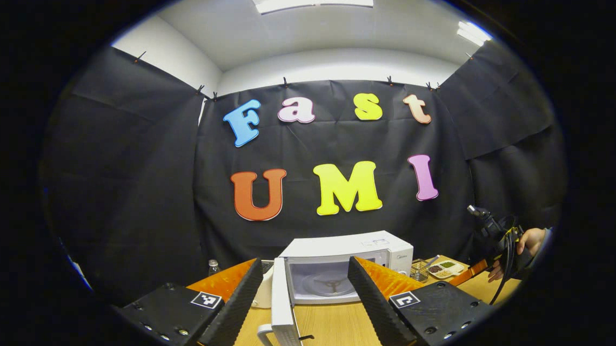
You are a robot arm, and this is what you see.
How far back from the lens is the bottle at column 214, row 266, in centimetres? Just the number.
39.8
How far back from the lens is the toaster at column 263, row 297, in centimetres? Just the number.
37.5
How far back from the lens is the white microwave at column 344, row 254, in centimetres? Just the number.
41.0
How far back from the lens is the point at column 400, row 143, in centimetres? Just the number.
87.4
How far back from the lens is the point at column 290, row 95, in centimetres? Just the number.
102.6
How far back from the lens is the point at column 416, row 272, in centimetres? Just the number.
48.8
